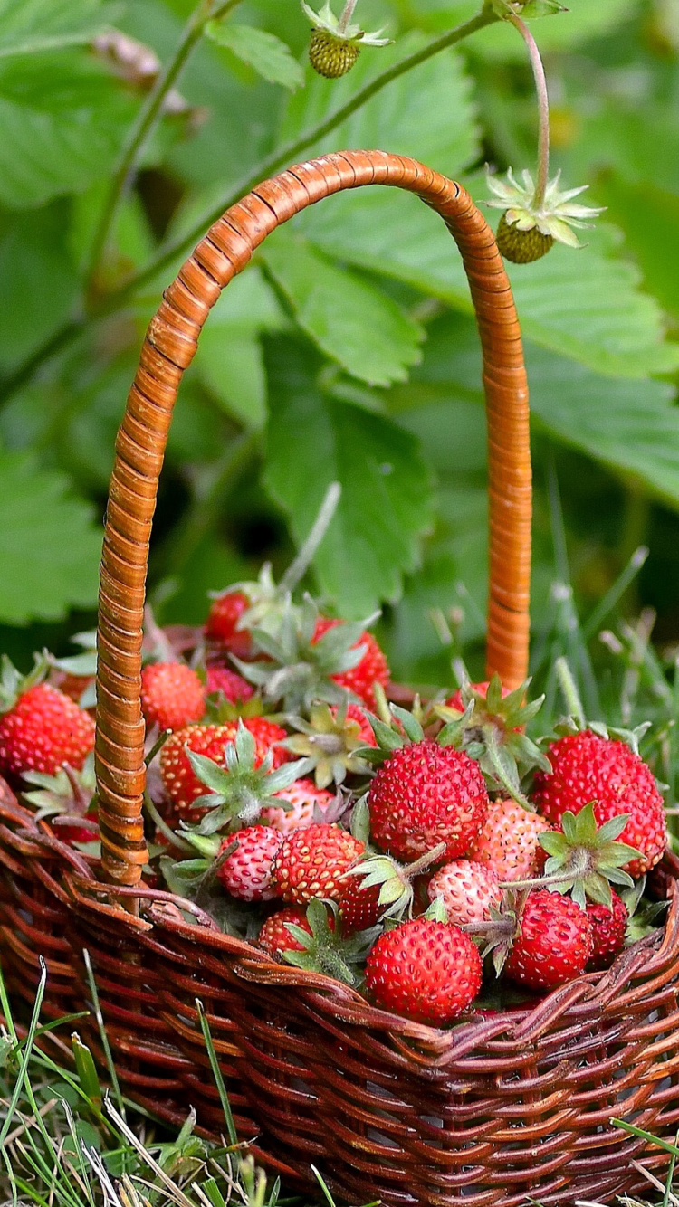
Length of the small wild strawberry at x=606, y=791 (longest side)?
2.2 centimeters
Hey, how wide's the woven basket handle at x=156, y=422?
6.0 centimeters
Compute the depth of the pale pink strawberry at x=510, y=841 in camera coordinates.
25.3 centimeters
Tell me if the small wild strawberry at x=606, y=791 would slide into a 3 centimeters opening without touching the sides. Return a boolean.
True
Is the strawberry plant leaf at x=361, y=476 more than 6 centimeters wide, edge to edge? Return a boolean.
False
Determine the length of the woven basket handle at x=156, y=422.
10.3 centimeters
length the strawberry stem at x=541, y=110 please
2.7 centimeters
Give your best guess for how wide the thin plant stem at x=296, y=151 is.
0.2 centimeters
